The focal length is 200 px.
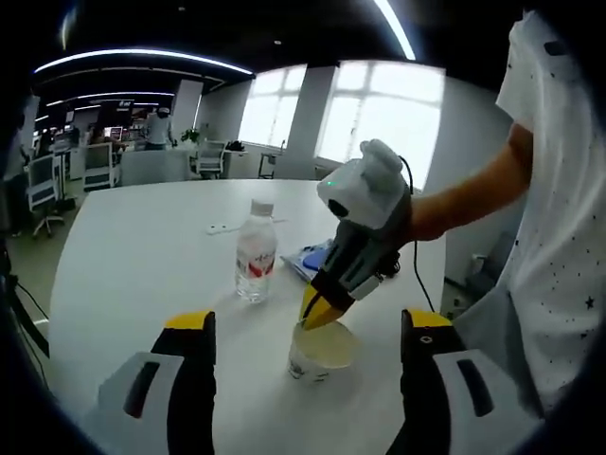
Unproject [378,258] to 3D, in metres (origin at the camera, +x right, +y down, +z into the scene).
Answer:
(0.065, 0.030, 0.176)

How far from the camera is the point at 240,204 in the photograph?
754mm

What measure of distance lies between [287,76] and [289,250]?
13.310 ft

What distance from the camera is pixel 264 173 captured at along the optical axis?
11.048 feet

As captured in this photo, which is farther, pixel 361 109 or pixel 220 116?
pixel 220 116

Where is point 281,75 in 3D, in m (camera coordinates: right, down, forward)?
(-0.558, -3.102, 3.250)

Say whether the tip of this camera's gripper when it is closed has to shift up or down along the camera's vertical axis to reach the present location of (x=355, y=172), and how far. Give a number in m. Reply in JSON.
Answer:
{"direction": "up", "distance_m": 0.094}

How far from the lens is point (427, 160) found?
2.040 m

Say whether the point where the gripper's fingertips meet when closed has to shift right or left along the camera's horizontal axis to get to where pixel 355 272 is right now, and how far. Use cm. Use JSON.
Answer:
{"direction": "right", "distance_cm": 4.9}

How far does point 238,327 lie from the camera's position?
10.03 inches

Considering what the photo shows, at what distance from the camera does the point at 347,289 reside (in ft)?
0.617

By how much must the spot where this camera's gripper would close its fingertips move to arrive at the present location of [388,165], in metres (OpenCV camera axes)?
(0.068, -0.100, 0.025)

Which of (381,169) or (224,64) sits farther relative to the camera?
(224,64)

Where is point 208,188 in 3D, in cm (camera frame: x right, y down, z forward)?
(-47.8, -17.8, 86.0)

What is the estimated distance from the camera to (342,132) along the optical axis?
2.709 m

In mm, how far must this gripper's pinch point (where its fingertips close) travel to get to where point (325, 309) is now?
72

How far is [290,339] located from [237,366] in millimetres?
91

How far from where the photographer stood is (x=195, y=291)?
29.3 cm

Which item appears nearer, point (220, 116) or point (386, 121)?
point (386, 121)

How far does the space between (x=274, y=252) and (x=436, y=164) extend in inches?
95.15

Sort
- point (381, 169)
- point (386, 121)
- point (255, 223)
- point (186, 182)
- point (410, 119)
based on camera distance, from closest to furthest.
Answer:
point (381, 169) < point (255, 223) < point (186, 182) < point (410, 119) < point (386, 121)

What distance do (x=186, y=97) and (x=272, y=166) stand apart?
12.720ft

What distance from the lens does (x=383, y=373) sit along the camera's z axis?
0.714ft

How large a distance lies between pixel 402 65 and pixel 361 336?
3.188 metres

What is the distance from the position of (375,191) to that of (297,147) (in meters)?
3.272

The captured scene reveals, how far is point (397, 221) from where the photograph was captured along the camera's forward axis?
17.0 cm

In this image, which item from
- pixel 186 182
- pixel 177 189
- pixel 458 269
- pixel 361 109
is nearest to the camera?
pixel 177 189
